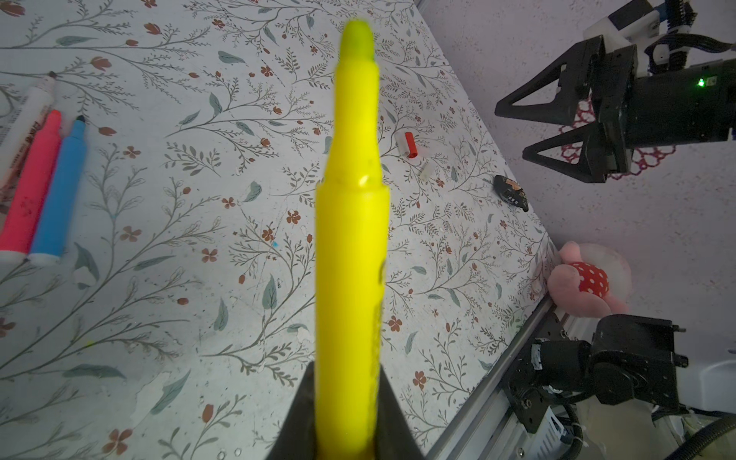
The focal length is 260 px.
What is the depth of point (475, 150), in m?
0.543
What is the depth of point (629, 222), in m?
0.504
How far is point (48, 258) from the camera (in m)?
0.185
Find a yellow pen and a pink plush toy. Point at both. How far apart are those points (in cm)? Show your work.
Yellow pen: pixel (351, 205), depth ≈ 4.9 cm
Pink plush toy: pixel (579, 285), depth ≈ 44.5 cm
Gap in the image plane ≈ 41.4 cm
Depth gap = 44.5 - 4.9 = 39.6 cm
Total distance = √(gap in the image plane² + depth gap²) = √(41.4² + 39.6²) = 57.3 cm
